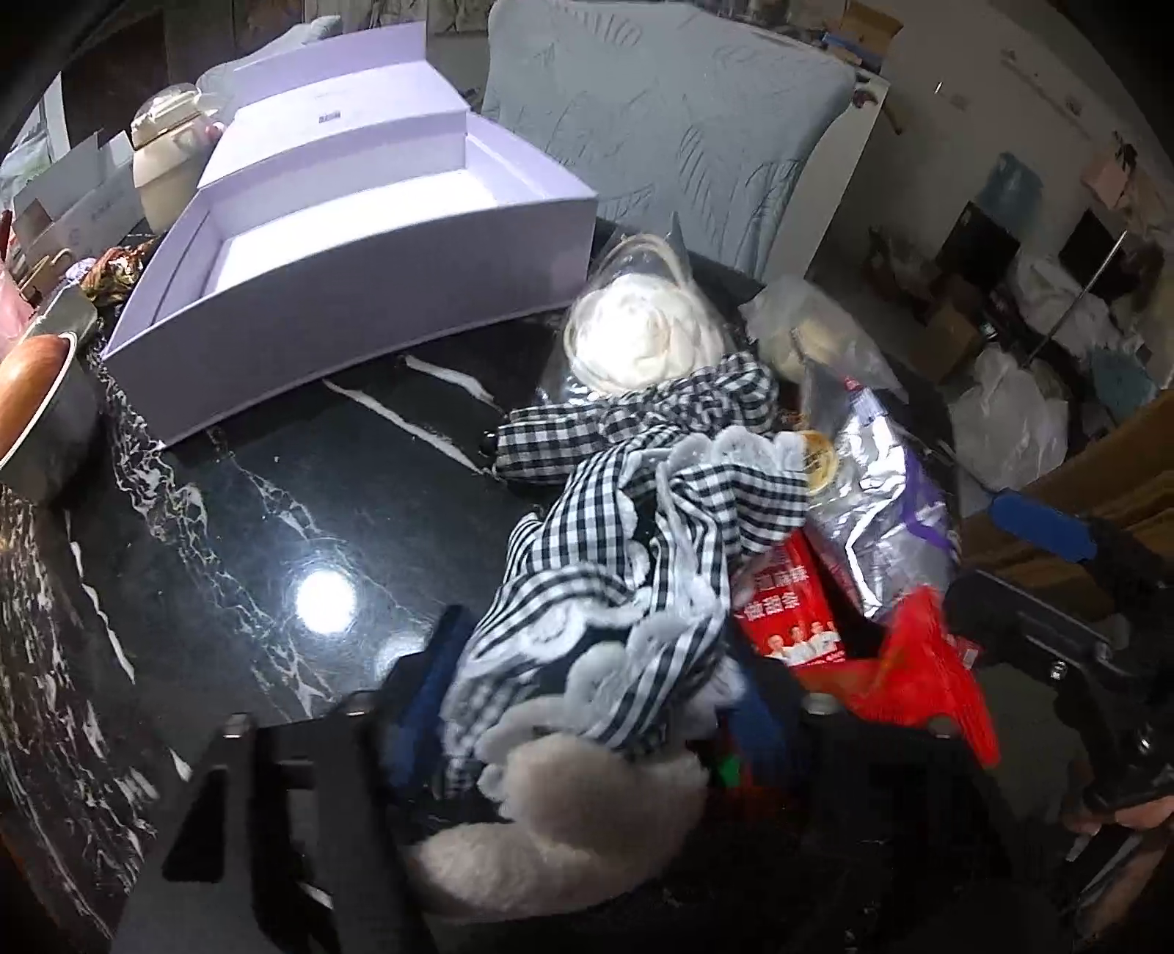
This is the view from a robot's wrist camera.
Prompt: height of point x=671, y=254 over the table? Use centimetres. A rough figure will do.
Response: approx. 4cm

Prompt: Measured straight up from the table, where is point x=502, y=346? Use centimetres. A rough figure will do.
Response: approx. 0cm

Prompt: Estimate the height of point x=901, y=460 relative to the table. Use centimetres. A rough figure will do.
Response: approx. 5cm

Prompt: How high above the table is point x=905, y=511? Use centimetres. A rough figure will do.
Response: approx. 4cm

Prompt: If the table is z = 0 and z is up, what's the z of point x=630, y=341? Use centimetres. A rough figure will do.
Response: approx. 2cm

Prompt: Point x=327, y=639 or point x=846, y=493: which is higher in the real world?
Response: point x=846, y=493

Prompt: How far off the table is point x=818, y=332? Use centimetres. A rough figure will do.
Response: approx. 5cm

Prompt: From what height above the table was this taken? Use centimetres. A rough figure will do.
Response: approx. 13cm

